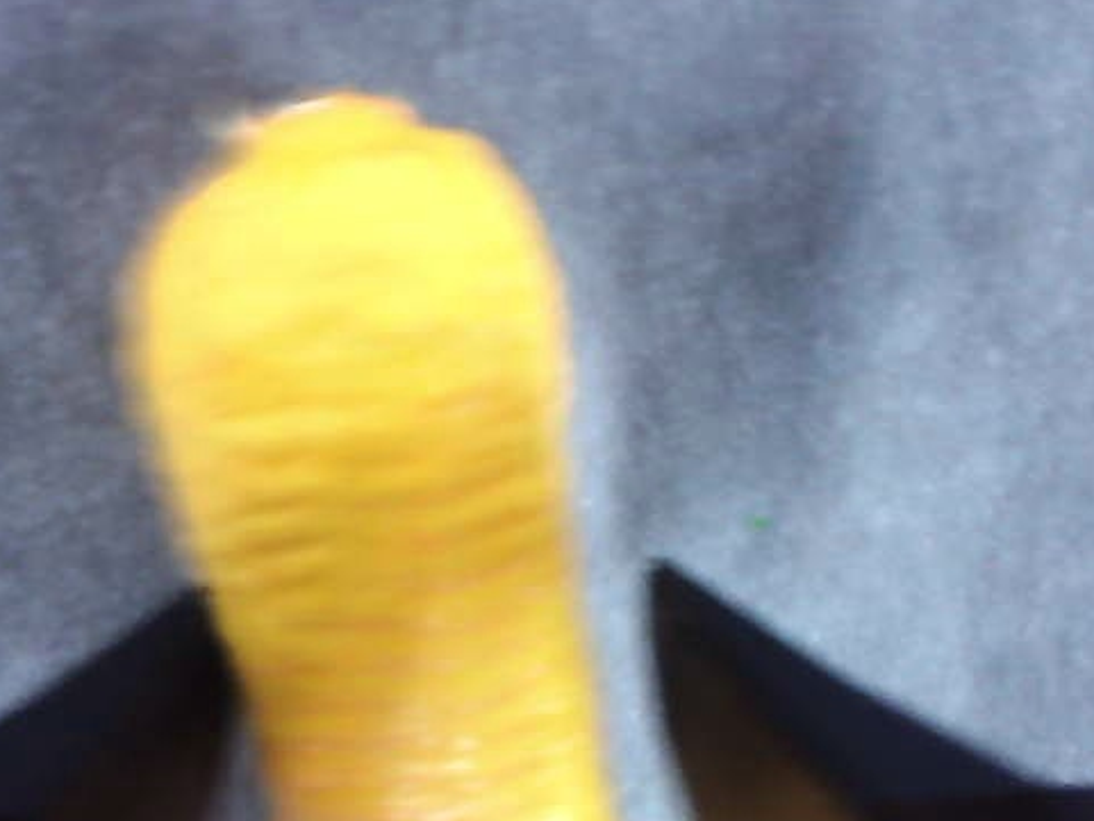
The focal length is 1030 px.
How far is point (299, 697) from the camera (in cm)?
11.0
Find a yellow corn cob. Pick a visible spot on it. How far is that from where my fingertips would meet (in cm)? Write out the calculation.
Where the fingertips would meet: at (444, 596), depth ≈ 13.3 cm
Yellow corn cob: at (349, 365), depth ≈ 10.0 cm
Forward = object depth - fingertip depth = 10.0 - 13.3 = -3.3 cm
Right of the fingertips ≈ -0.9 cm
Down from the fingertips ≈ -2.9 cm
Total distance = √(forward² + right² + down²) = √((-3.3)² + (-0.9)² + (-2.9)²) = 4.5 cm
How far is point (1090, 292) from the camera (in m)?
0.144
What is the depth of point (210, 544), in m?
0.108
